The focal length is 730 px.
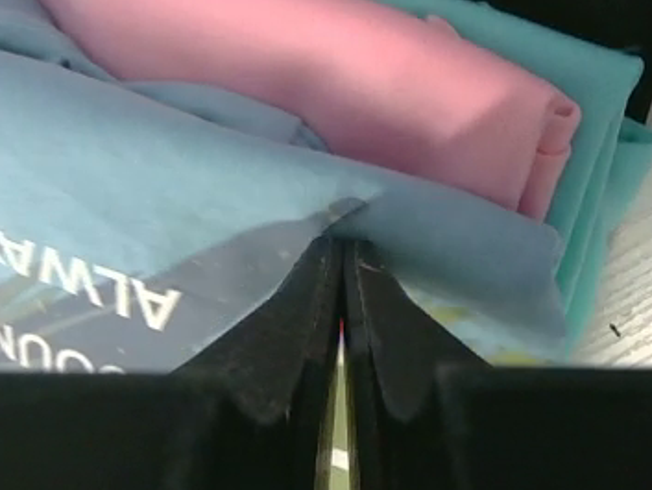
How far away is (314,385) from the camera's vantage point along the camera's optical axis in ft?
0.287

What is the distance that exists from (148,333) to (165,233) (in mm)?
28

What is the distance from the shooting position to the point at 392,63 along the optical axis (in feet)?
0.474

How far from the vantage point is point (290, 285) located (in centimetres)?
11.6

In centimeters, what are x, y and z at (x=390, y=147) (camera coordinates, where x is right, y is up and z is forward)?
(1.3, 2.0, 14.9)

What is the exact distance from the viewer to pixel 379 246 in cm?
13.3

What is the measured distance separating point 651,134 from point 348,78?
0.223ft

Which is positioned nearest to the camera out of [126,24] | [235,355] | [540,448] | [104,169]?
[540,448]

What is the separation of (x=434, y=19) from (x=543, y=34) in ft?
0.075

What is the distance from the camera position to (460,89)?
13.9 centimetres

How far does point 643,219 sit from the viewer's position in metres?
0.174

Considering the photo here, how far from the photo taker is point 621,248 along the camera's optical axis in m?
0.180

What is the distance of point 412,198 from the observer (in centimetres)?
12.9

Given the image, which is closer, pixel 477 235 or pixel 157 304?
pixel 477 235

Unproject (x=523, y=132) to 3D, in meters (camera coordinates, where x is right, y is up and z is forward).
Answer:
(0.038, 0.022, 0.138)

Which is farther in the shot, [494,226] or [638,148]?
[638,148]

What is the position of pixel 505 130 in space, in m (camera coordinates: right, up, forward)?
(0.035, 0.022, 0.139)

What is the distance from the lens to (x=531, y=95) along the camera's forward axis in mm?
136

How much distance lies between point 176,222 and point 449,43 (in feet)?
0.218

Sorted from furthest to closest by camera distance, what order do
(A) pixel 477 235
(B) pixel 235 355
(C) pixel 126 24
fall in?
(C) pixel 126 24, (A) pixel 477 235, (B) pixel 235 355

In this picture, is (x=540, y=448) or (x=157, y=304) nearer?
(x=540, y=448)

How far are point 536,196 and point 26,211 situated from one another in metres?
0.114

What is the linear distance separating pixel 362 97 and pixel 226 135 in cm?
3.0
